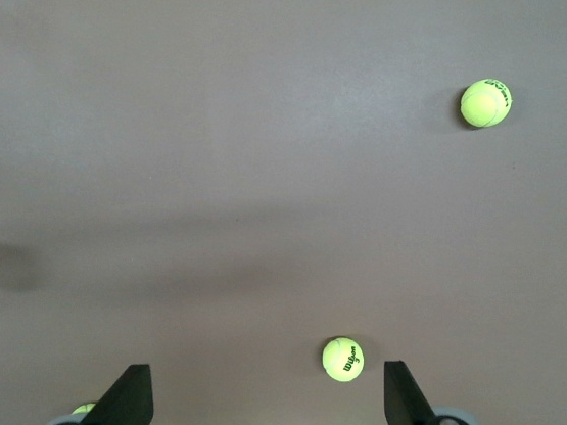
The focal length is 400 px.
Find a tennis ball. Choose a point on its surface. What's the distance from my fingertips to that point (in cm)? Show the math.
Where the fingertips would meet: pixel (268, 368), depth ≈ 16.4 cm
Tennis ball: pixel (486, 102), depth ≈ 54.6 cm
Ahead = object depth - fingertip depth = 54.6 - 16.4 = 38.2 cm
Right of the fingertips ≈ 27.8 cm
Down from the fingertips ≈ -22.9 cm
Distance = √(ahead² + right² + down²) = √(38.2² + 27.8² + (-22.9)²) = 52.5 cm
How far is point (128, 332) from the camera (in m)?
0.689
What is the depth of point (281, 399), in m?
0.710
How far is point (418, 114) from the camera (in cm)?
60.5
